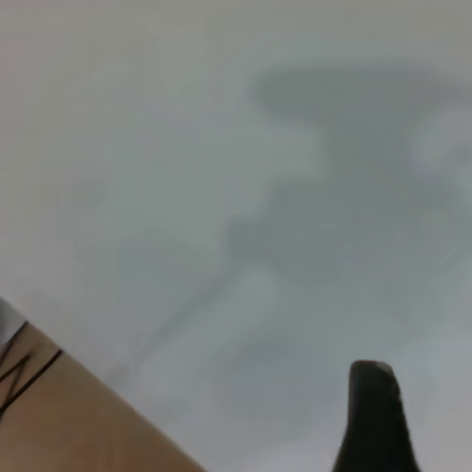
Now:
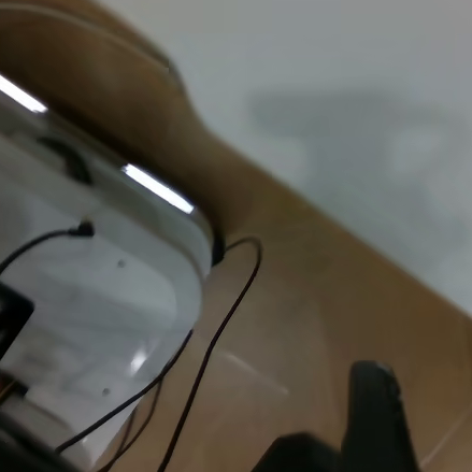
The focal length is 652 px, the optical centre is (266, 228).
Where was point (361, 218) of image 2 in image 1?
[71, 325]
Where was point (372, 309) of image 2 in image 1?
[81, 426]
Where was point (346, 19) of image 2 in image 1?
[63, 97]
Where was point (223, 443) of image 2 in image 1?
out of view
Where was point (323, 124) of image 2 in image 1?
[28, 213]
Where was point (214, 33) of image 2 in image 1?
out of view
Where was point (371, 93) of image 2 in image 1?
[90, 185]
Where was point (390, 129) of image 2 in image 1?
[111, 230]
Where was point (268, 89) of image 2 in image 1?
out of view
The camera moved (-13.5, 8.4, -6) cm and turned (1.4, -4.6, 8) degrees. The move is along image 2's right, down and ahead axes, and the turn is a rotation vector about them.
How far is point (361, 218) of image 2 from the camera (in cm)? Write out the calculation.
Match in image 1: (71, 325)
Lens distortion: small
With the camera's turn undone = (71, 325) rotated by (-1.4, 4.6, -8) degrees = (142, 361)
Shift in x = 142 - 361 = -219 px
Pixels from centre = 142 - 266 = -124 px
Depth = (focal length * move right - pixels from centre * move ahead) / shift = (652 * (-13.5) - (-124) * (-6)) / (-219) = (-8802 - 744) / (-219) = -9546 / (-219) = 43.6 cm
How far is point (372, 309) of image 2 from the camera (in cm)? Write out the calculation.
Match in image 1: (81, 426)
Lens distortion: small
With the camera's turn undone = (81, 426) rotated by (-1.4, 4.6, -8) degrees = (165, 460)
Shift in x = 165 - 372 = -207 px
Pixels from centre = 165 - 266 = -101 px
Depth = (focal length * move right - pixels from centre * move ahead) / shift = (652 * (-13.5) - (-101) * (-6)) / (-207) = (-8802 - 606) / (-207) = -9408 / (-207) = 45.4 cm
